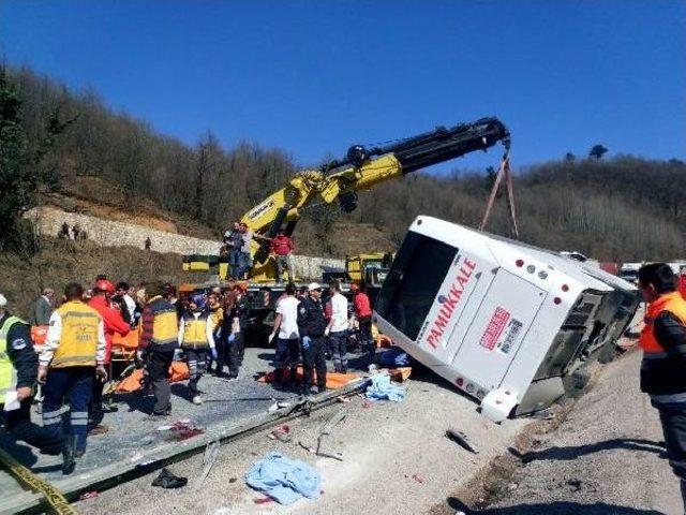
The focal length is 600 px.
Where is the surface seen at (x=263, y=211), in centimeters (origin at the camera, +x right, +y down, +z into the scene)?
(-206, -117, 1550)

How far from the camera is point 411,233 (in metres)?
8.91

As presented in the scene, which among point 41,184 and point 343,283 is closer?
point 343,283

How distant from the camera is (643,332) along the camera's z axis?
4.53m

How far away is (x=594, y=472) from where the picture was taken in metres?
6.53

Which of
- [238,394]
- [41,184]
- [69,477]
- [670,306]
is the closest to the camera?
[670,306]

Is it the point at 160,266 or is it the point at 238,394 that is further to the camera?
the point at 160,266

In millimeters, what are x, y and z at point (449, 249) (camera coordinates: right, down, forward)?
(1464, -110, 8250)

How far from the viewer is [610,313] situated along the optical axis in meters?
8.12

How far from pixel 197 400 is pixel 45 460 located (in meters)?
2.65

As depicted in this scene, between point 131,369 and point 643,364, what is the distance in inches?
296

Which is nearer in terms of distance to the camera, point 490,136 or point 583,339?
point 583,339

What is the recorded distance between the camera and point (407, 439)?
7.62m

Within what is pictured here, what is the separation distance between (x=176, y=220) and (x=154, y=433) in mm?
25738

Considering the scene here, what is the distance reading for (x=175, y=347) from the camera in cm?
793

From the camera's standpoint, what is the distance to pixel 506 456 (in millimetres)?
8031

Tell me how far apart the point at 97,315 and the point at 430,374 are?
5877 millimetres

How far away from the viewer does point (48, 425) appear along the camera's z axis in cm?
596

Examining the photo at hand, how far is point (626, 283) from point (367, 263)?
34.1 feet

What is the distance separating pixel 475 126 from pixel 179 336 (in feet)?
30.9

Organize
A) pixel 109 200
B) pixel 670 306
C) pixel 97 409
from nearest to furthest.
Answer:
pixel 670 306
pixel 97 409
pixel 109 200

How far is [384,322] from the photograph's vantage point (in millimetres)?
9117

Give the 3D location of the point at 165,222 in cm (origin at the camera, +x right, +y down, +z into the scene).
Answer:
(-894, -176, 3030)
